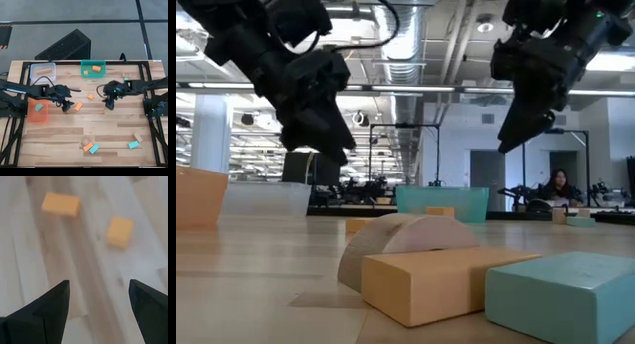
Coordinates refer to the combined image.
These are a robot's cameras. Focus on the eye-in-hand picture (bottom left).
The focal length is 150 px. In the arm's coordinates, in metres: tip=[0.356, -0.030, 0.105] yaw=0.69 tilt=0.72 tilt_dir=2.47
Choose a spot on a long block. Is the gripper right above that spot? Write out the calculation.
Long block: pixel (60, 203)
Going straight down, the gripper lands at: (106, 299)
Gap right in the picture ~ -0.065 m
Gap up in the picture ~ 0.150 m
Picture right, in the arm's axes = (cos(yaw), sin(yaw)) = (cos(0.69), sin(0.69)) = (0.771, 0.637)
Picture up, in the arm's axes = (-sin(yaw), cos(yaw)) = (-0.637, 0.771)
Move = gap right * picture right + gap up * picture up = -0.065 * (0.771, 0.637) + 0.150 * (-0.637, 0.771) = (-0.146, 0.074) m
Goal = tip + move = (0.356, -0.030) + (-0.146, 0.074) = (0.210, 0.044) m
Length of the move = sqrt((-0.146)**2 + 0.074**2) = 0.164 m
Lined up (within 0.02 m)? 0.164 >= 0.02, so no
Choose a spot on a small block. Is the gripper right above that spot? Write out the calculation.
Small block: pixel (120, 232)
Going straight down, the gripper lands at: (106, 299)
Gap right in the picture ~ 0.023 m
Gap up in the picture ~ 0.083 m
Picture right, in the arm's axes = (cos(yaw), sin(yaw)) = (cos(0.69), sin(0.69)) = (0.771, 0.637)
Picture up, in the arm's axes = (-sin(yaw), cos(yaw)) = (-0.637, 0.771)
Move = gap right * picture right + gap up * picture up = 0.023 * (0.771, 0.637) + 0.083 * (-0.637, 0.771) = (-0.035, 0.079) m
Goal = tip + move = (0.356, -0.030) + (-0.035, 0.079) = (0.321, 0.049) m
Length of the move = sqrt((-0.035)**2 + 0.079**2) = 0.086 m
Lined up (within 0.02 m)? 0.086 >= 0.02, so no
